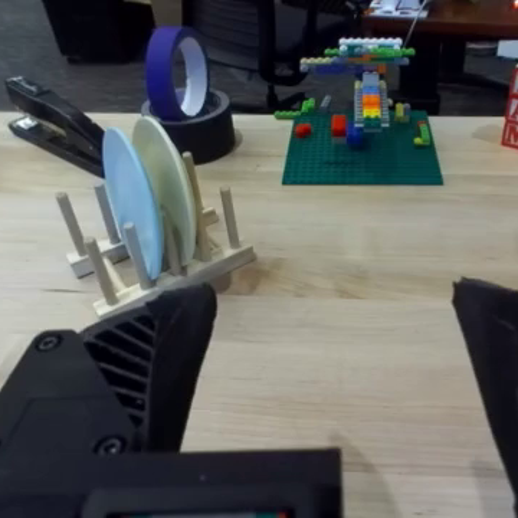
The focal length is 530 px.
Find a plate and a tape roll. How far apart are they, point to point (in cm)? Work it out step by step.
Plate: at (131, 199), depth ~ 36.7 cm
Tape roll: at (176, 105), depth ~ 52.0 cm
Gap in the image plane ~ 10.9 cm
Depth gap = 52.0 - 36.7 = 15.3 cm
Distance = sqrt(gap in the image plane**2 + depth gap**2) = sqrt(10.9**2 + 15.3**2) = 18.8 cm
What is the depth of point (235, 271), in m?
0.428
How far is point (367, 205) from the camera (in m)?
0.495
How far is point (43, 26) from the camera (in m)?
3.685
